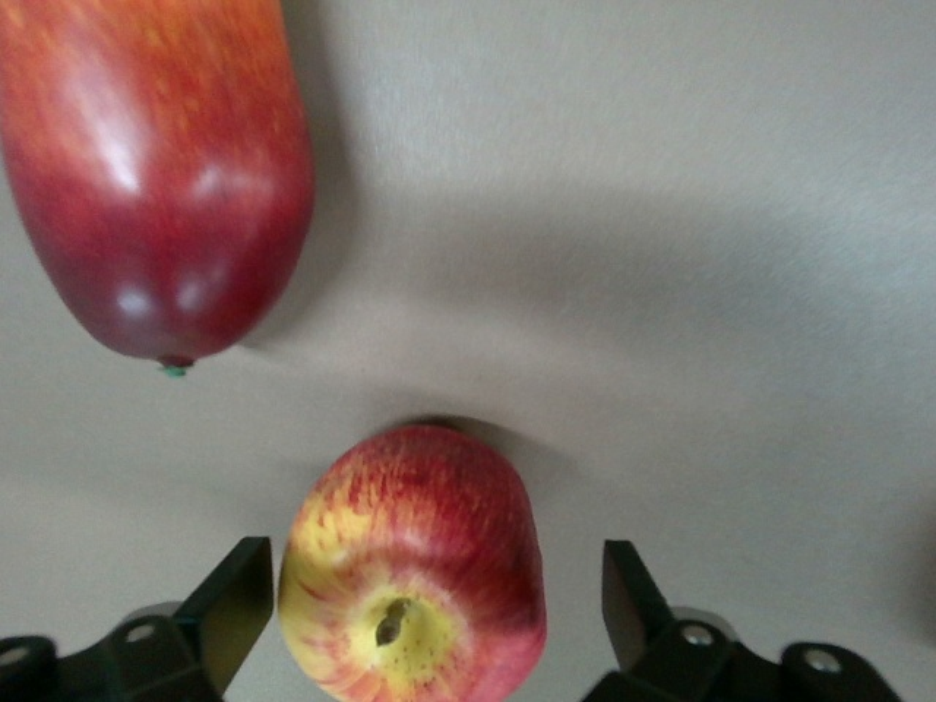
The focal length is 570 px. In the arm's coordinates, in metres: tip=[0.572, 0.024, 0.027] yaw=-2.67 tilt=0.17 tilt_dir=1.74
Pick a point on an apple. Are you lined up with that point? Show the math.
Apple: at (414, 566)
Where the gripper would land: (437, 571)
Error right in the picture ≈ -0.001 m
Error up in the picture ≈ 0.023 m
Picture right, in the arm's axes = (cos(yaw), sin(yaw)) = (cos(-2.67), sin(-2.67)) = (-0.891, -0.454)
Picture up, in the arm's axes = (-sin(yaw), cos(yaw)) = (0.454, -0.891)
Move = error right × picture right + error up × picture up = -0.001 × (-0.891, -0.454) + 0.023 × (0.454, -0.891) = (0.011, -0.020) m
Goal = tip + move = (0.572, 0.024) + (0.011, -0.020) = (0.583, 0.004) m
Length of the move = √(0.011² + (-0.020)²) = 0.023 m
Lined up (within 0.02 m)? 0.023 ≥ 0.02, so no
